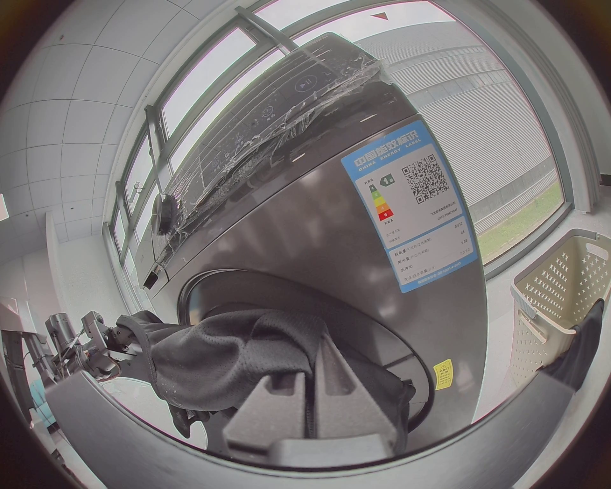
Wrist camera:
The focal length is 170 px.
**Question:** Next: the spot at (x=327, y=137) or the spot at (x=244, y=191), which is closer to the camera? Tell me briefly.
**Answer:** The spot at (x=327, y=137).

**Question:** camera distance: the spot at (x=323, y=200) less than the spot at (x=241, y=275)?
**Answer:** yep

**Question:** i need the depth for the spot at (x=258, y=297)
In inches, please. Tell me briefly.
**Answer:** Looks like 7.0 inches.

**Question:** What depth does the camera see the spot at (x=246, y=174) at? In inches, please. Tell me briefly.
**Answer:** Somewhere near 5.2 inches.

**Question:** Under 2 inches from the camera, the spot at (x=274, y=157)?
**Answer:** nope

